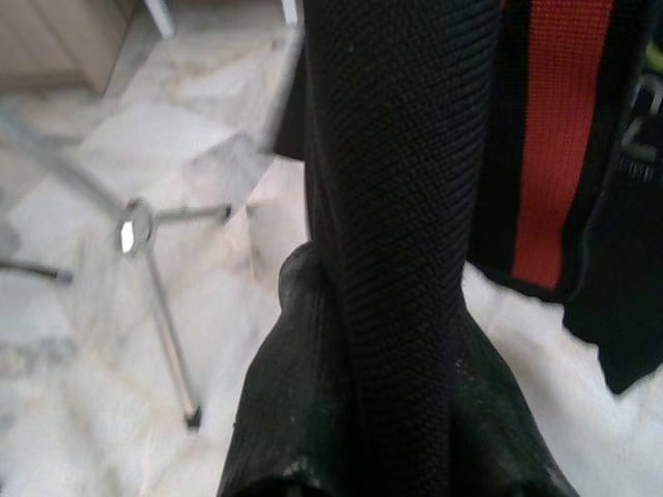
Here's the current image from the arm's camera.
- The spot at pixel (423, 320) is how far from the camera?
[1] 27.7 cm [2] 16.1 cm [3] 5.4 cm [4] 9.4 cm
- 3
- Does the camera see the spot at pixel (33, 139) at a greater distance than the spot at pixel (193, 291)?
[1] Yes [2] No
- 2
- Give an estimate of the distance between the spot at pixel (423, 320) and the spot at pixel (151, 378).
[1] 20.0 cm [2] 82.8 cm [3] 40.7 cm [4] 9.8 cm
- 2
- What's the distance to the spot at pixel (25, 294) from the camera position?
[1] 49.5 cm [2] 87.3 cm
- 2
- How far does the spot at pixel (212, 330) lie from the point of view of this shot?
[1] 80.7 cm [2] 24.4 cm [3] 146.7 cm [4] 44.3 cm
- 1
- Range to the spot at pixel (151, 378)?
[1] 35.2 cm [2] 77.2 cm
- 2
